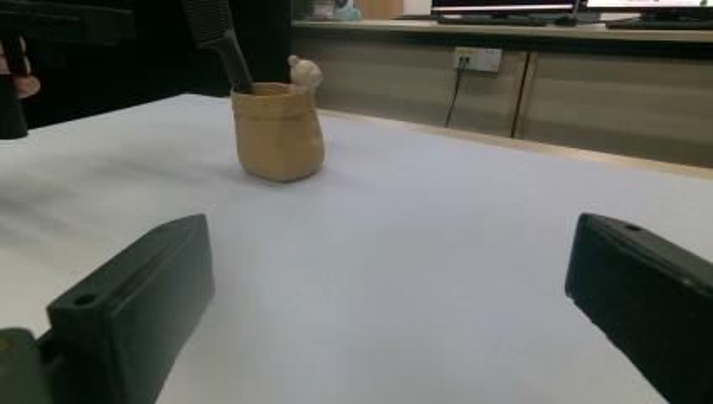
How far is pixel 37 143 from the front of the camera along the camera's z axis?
44.2cm

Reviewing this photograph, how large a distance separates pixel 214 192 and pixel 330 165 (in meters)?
0.115

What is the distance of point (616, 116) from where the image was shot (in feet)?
4.194

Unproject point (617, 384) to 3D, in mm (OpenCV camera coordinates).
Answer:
(114, 80, 158)

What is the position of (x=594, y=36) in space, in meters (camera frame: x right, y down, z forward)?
(0.772, -0.536, 1.175)

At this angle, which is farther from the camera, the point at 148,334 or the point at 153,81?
the point at 153,81

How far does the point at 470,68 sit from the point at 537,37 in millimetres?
246

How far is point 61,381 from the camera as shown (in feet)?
0.169

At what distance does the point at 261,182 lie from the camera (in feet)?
1.113

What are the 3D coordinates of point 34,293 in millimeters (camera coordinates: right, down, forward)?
(-187, 54, 211)

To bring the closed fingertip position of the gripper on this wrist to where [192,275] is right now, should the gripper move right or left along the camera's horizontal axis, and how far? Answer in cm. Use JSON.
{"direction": "left", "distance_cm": 4.3}

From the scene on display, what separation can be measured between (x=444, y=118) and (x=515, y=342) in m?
1.477

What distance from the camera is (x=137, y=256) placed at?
0.218ft

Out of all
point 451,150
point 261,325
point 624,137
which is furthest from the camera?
point 624,137

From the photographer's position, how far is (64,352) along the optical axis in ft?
0.176

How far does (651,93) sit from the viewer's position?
120.1cm

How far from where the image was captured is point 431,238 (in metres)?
0.259

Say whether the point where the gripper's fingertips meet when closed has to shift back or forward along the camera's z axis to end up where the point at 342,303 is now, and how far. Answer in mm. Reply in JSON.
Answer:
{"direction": "forward", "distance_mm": 91}

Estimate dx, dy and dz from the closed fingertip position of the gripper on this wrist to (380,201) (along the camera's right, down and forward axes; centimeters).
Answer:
(1.2, -0.7, 19.6)

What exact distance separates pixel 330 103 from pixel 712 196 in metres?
1.617

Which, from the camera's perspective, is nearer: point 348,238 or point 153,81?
point 348,238

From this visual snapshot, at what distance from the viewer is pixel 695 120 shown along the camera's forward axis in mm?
1177

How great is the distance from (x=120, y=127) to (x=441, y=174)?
1.430 ft

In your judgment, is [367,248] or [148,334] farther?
[367,248]

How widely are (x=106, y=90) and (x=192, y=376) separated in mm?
1082

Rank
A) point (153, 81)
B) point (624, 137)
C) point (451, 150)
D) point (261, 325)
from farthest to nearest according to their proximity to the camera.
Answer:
point (624, 137)
point (153, 81)
point (451, 150)
point (261, 325)

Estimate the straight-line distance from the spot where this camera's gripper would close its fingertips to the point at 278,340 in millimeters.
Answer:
104
